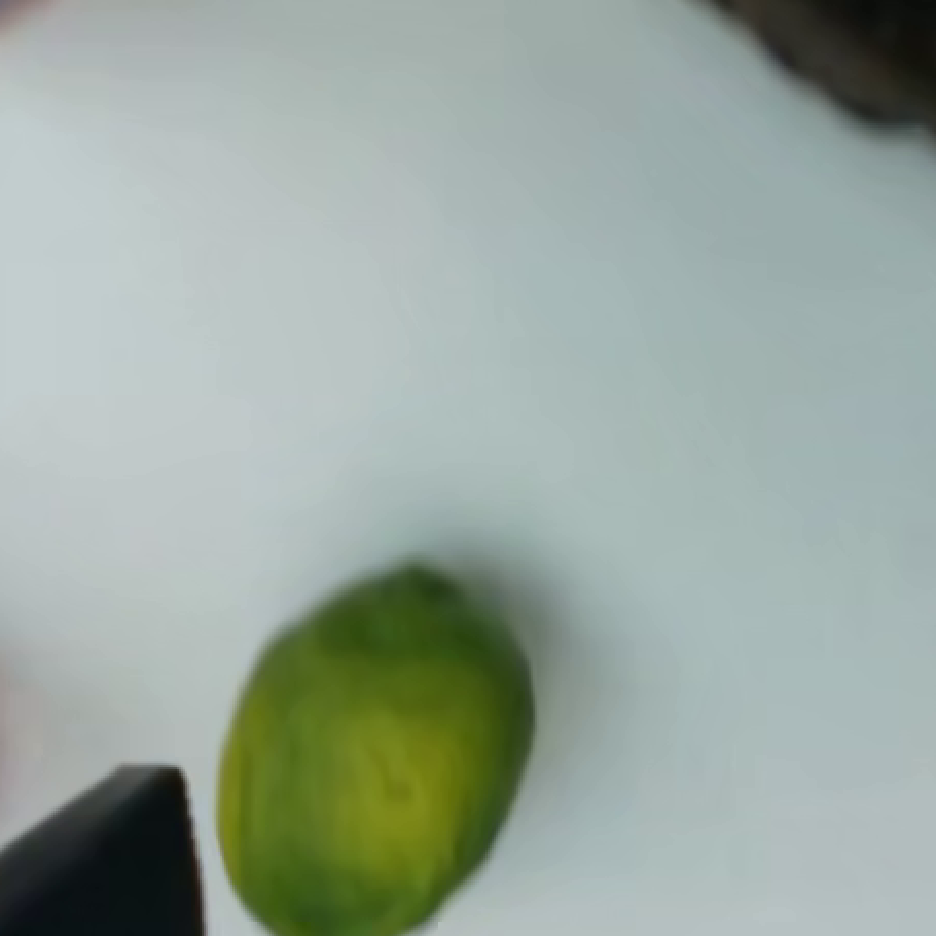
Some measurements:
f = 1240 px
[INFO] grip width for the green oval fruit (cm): 7
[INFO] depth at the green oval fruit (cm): 23
